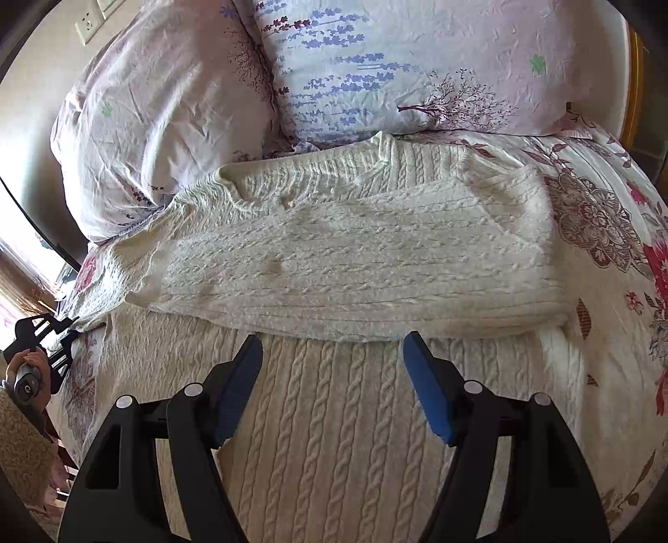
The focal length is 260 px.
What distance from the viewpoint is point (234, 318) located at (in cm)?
18.3

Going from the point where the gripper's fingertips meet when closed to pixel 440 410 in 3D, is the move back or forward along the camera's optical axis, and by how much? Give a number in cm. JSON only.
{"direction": "back", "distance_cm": 6.0}

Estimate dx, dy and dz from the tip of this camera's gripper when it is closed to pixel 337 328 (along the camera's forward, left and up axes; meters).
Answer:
(0.029, -0.001, 0.001)

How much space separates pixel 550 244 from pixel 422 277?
95 mm

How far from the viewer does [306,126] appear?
0.263 m

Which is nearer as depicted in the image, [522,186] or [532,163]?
[522,186]

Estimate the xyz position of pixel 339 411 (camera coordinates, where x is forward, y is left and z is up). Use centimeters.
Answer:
(12.8, -0.3, -7.8)

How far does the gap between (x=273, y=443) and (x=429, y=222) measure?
186 mm

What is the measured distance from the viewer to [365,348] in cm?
14.7

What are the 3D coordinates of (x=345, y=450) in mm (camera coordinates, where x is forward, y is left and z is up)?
(114, -6, -97)

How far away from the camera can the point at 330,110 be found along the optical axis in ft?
0.791

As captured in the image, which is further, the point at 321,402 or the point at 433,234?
the point at 433,234

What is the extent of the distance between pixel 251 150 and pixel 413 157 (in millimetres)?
184

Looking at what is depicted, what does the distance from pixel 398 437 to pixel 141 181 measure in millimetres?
404

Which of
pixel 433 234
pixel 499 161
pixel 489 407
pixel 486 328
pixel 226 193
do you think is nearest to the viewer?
pixel 489 407

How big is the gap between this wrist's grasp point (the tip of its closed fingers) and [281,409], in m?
0.057

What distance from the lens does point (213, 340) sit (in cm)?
17.6

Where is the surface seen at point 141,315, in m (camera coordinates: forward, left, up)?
(0.215, 0.205, -0.047)

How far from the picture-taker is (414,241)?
0.179 metres

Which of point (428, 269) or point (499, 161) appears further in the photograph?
point (499, 161)

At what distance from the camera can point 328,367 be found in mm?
146

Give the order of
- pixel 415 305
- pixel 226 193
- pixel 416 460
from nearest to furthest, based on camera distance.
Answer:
pixel 416 460
pixel 415 305
pixel 226 193

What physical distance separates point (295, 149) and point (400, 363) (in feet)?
0.837

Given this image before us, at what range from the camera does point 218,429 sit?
6.0 centimetres

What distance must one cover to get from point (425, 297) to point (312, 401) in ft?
0.306

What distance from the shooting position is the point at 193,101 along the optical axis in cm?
20.8

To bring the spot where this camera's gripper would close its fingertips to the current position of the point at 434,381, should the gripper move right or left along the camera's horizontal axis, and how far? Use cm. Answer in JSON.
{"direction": "right", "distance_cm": 3.4}
